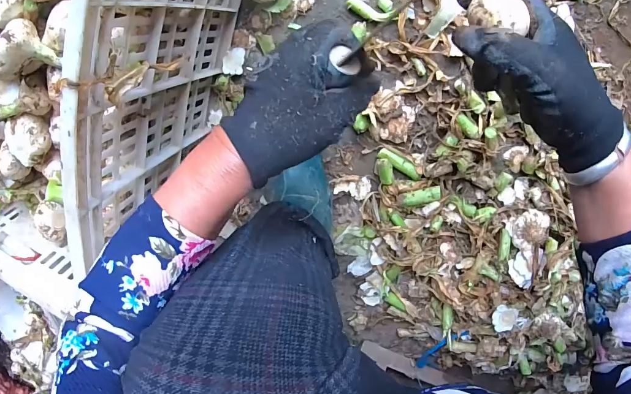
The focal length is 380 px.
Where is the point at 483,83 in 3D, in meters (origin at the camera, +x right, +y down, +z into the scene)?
(0.128, -0.089, 0.261)

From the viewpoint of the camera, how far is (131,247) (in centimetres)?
23.8

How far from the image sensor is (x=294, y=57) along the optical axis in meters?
0.229

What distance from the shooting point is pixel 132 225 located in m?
0.246

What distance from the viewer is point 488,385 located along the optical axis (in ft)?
2.037

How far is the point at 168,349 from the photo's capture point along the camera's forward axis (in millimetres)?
180

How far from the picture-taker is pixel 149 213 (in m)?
0.244

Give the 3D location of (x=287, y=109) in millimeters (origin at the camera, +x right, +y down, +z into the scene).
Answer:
(-18, -56, 235)

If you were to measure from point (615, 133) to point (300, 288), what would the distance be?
234 millimetres

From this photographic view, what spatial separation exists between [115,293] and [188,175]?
0.097 meters

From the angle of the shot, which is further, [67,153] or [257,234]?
[257,234]

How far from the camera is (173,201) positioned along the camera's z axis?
24.4 centimetres

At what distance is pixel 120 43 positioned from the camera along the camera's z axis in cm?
26.3

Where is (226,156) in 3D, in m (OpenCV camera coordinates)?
(-0.058, -0.027, 0.240)

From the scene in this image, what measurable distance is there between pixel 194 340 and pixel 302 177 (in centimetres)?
29.3

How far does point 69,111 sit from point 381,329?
1.855 feet

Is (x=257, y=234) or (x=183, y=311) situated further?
(x=257, y=234)

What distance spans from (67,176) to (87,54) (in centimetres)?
8.8

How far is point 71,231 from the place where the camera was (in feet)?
0.828

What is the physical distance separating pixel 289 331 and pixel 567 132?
0.689ft
